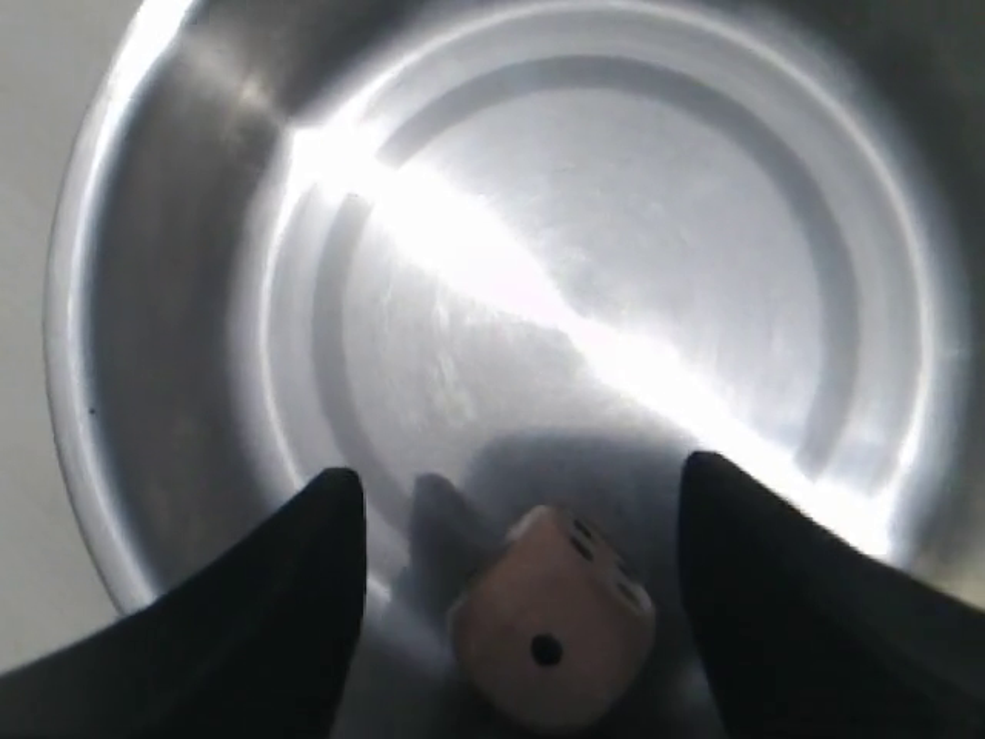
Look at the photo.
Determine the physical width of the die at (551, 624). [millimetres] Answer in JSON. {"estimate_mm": 29}
